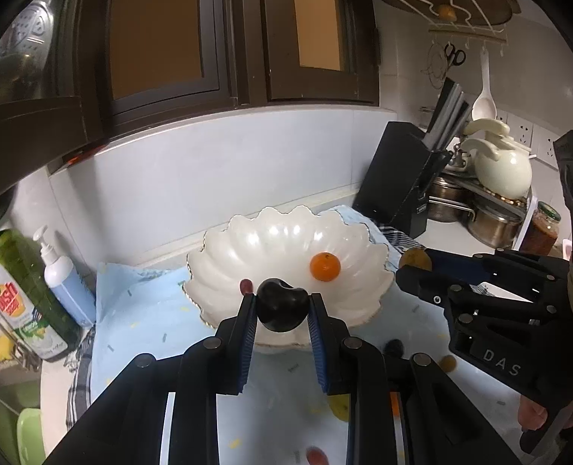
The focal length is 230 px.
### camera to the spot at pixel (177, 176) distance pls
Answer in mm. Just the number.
330

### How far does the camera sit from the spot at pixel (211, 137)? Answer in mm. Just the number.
331

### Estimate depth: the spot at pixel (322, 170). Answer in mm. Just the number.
486

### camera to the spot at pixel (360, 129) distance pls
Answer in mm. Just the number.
490

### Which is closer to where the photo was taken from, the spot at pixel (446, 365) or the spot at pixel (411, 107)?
spot at pixel (446, 365)

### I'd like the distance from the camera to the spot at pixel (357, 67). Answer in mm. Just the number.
478

